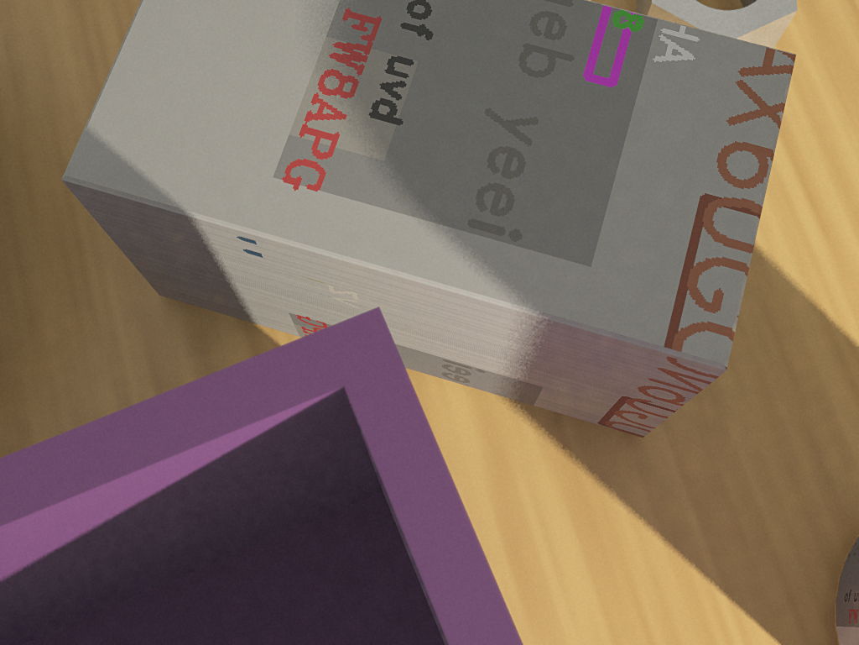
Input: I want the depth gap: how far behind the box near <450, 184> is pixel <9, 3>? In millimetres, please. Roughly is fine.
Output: 95
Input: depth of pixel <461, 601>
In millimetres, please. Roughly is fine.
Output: 119
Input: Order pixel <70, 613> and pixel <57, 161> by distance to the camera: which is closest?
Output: pixel <70, 613>
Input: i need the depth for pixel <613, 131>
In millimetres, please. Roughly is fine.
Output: 189
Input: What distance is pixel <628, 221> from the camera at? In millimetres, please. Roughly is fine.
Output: 184
